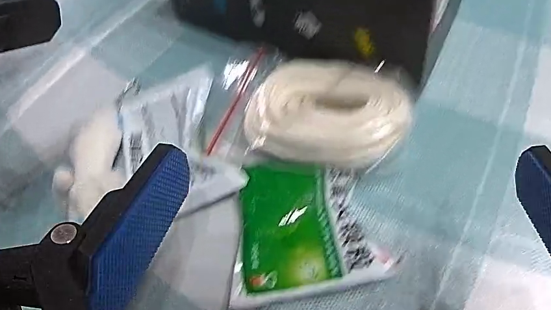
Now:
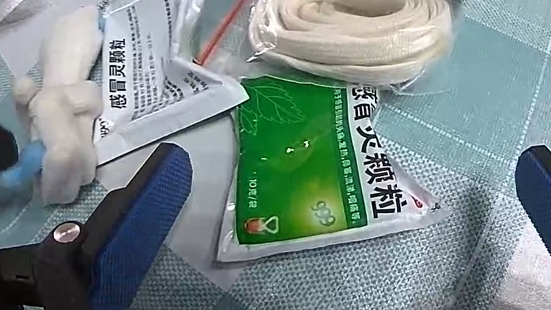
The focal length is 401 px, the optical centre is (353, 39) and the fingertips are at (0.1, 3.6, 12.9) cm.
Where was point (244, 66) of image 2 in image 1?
[242, 156]
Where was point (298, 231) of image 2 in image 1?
[291, 283]
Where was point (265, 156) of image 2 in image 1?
[263, 227]
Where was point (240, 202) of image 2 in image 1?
[246, 263]
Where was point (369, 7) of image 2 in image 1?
[341, 103]
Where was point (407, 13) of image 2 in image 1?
[370, 109]
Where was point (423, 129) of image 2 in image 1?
[388, 200]
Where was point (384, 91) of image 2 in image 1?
[356, 172]
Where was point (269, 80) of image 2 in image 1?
[263, 168]
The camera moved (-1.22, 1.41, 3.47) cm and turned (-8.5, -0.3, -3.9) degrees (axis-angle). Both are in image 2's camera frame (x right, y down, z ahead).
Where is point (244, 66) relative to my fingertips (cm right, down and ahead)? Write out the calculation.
In image 1: (242, 156)
Lens distortion: too large to triangulate
Depth by eye: about 15.1 cm
Right of the camera = (x - centre x) * depth / focal length = (244 - 353) * 15.1 / 401 = -4.1 cm
Down from the camera = (y - centre y) * depth / focal length = (66 - 39) * 15.1 / 401 = 1.0 cm
From the fingertips = (right, down, depth) - fingertips = (-4.1, 1.0, 15.1) - (0.1, 3.6, 12.9) = (-4.2, -2.6, 2.2) cm
Between the fingers? no
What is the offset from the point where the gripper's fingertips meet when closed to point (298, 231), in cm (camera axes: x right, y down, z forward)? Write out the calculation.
In image 1: (291, 283)
Lens distortion: too large to triangulate
Depth by eye: about 10.7 cm
Right of the camera: about -1.6 cm
Down from the camera: about 5.6 cm
From the fingertips = (right, down, depth) - fingertips = (-1.6, 5.6, 10.7) - (0.1, 3.6, 12.9) = (-1.7, 2.0, -2.2) cm
Between the fingers? maybe
